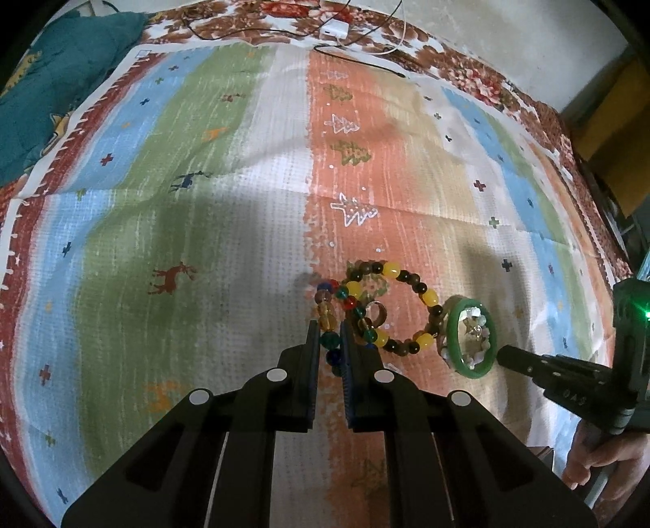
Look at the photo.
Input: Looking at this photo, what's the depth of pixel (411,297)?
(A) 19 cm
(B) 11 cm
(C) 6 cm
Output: A
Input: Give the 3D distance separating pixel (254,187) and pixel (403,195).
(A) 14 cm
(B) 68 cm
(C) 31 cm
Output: A
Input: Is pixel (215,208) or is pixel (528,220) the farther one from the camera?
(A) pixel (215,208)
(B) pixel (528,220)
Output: B
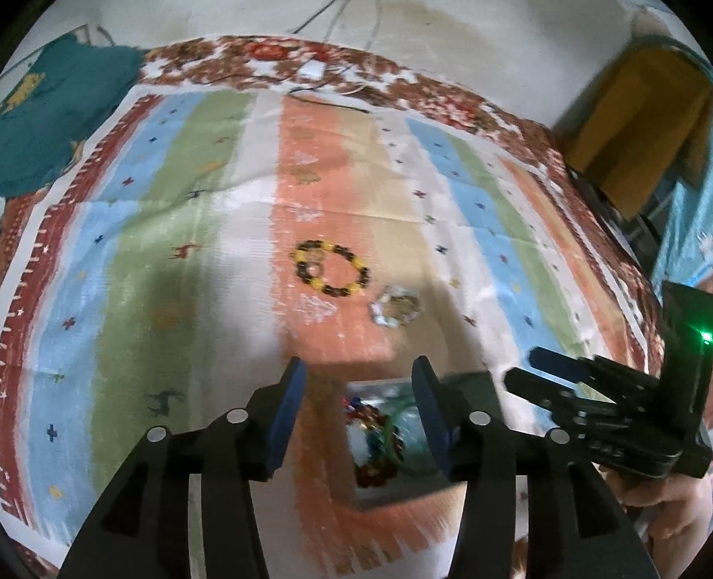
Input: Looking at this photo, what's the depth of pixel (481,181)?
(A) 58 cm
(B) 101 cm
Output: A
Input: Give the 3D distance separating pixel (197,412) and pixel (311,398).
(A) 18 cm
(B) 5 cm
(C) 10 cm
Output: C
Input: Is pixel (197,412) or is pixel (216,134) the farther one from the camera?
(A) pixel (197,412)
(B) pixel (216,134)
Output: B
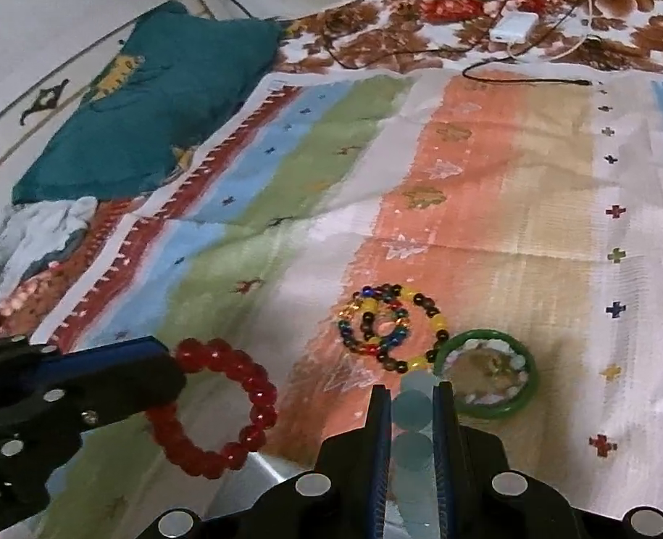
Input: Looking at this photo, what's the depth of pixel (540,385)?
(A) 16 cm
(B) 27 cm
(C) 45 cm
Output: B
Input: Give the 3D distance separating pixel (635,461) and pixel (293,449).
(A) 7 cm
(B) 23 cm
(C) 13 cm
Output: B
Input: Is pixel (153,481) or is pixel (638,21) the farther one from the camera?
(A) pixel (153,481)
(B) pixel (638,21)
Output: B
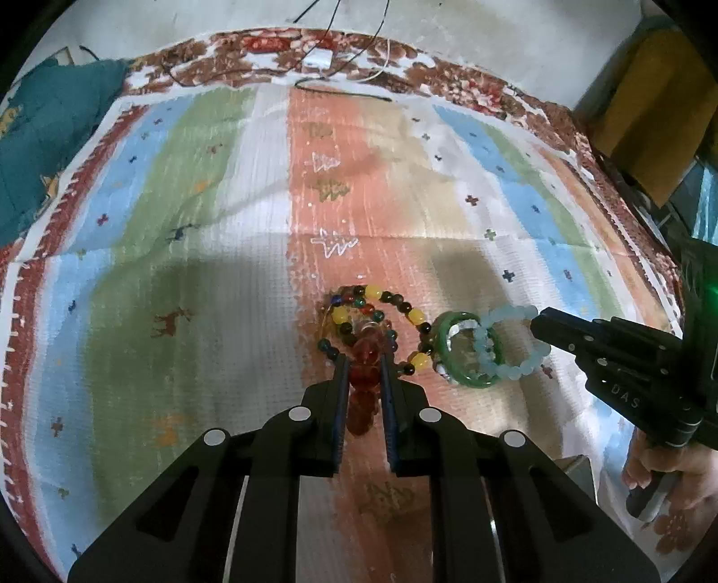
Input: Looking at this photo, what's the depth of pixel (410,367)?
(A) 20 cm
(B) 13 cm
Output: A
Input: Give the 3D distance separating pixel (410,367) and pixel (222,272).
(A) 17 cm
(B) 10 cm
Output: A
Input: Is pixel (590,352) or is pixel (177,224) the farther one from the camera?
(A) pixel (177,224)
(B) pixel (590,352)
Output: A
